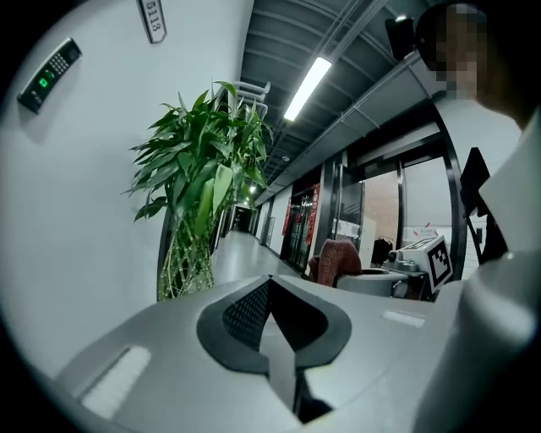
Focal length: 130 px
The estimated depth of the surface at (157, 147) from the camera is 32.6 cm.
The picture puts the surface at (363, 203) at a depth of 231.3 cm.
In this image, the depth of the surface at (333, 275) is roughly 14.4 cm.
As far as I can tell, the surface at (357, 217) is 228.1 cm from the camera.
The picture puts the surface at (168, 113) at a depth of 35.1 cm.
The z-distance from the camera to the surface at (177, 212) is 32.7 cm.
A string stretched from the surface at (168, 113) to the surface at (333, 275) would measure 71.7 cm.
